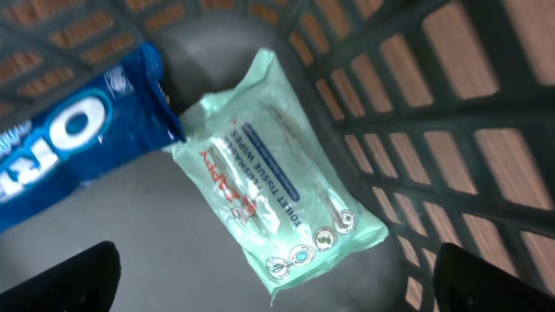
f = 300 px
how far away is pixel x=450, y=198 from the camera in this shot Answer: 4.5 inches
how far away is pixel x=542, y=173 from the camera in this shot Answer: 3.0 inches
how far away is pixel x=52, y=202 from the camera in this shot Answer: 6.3 inches
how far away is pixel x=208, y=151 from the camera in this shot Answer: 6.4 inches
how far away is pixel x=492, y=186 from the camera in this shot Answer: 3.6 inches
